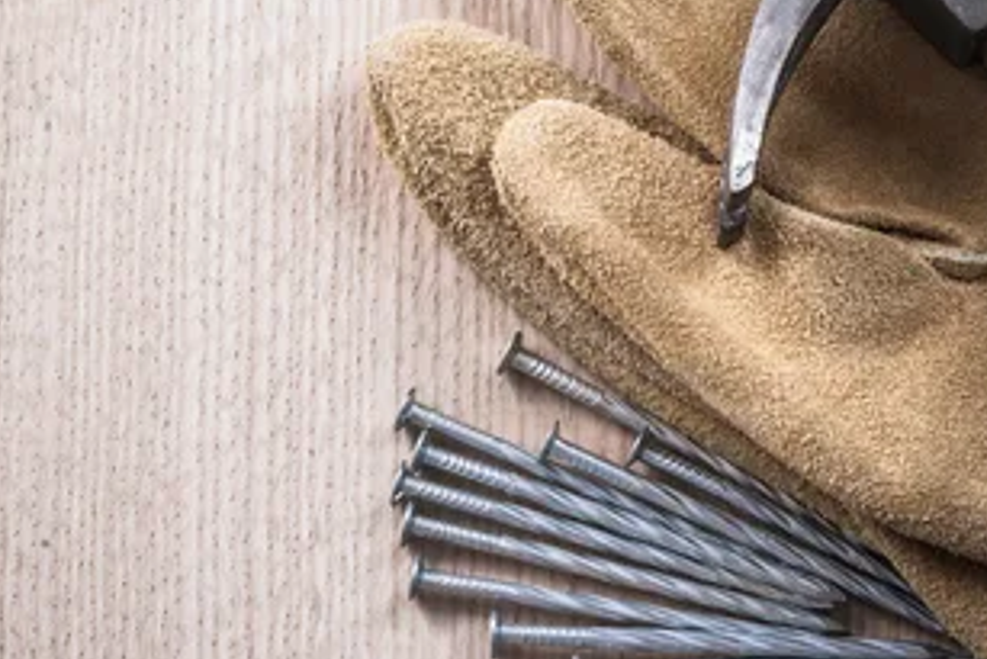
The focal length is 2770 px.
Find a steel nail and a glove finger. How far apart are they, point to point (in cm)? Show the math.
Steel nail: pixel (618, 615), depth ≈ 38.4 cm
Glove finger: pixel (699, 1), depth ≈ 38.8 cm
Difference across the image ≈ 8.6 cm
Depth difference = 38.8 − 38.4 = 0.4 cm
Distance = √(difference across the image² + depth difference²) = √(8.6² + 0.4²) = 8.6 cm
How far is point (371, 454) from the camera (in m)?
0.390
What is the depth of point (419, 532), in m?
0.386
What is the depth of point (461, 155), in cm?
38.7
